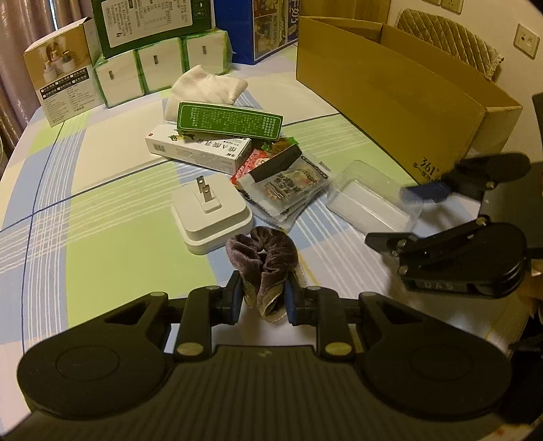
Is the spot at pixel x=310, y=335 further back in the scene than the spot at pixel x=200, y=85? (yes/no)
no
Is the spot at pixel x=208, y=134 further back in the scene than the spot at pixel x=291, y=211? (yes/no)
yes
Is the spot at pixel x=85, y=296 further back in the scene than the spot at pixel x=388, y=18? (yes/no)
no
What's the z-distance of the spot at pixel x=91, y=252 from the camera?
206 mm
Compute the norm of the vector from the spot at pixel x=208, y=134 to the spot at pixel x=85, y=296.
213 mm
